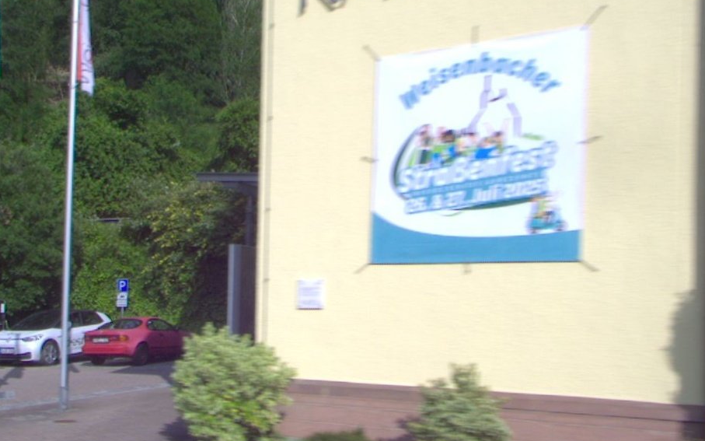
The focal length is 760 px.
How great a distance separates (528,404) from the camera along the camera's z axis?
6.91 metres

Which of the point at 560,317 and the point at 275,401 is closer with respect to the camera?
the point at 560,317

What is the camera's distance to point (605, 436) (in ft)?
21.6

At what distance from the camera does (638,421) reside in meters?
6.51

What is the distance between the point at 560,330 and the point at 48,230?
65.6 feet

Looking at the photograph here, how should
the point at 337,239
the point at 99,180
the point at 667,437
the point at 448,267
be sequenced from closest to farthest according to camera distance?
the point at 667,437 < the point at 448,267 < the point at 337,239 < the point at 99,180

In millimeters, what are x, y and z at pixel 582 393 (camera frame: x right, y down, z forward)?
(2004, 1462, 6824)

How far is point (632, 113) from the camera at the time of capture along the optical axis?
274 inches

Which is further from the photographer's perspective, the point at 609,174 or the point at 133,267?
the point at 133,267

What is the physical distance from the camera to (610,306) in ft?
22.4

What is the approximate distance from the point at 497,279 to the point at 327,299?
1763mm

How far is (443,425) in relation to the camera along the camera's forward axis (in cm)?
650

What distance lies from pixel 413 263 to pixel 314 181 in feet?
4.66

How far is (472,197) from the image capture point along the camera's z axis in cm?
740

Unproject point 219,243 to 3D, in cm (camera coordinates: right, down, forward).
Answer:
(-411, 66, 2325)

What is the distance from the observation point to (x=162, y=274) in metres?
24.5

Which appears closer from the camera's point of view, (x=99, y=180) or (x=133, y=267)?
(x=133, y=267)

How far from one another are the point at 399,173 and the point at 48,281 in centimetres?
1922

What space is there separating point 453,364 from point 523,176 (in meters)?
1.79

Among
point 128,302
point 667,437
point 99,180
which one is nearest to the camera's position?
point 667,437

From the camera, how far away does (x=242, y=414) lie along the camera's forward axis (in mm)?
7443

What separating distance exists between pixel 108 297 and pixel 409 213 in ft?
65.6

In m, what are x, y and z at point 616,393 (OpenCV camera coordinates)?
(2.24, 1.44, 6.70)
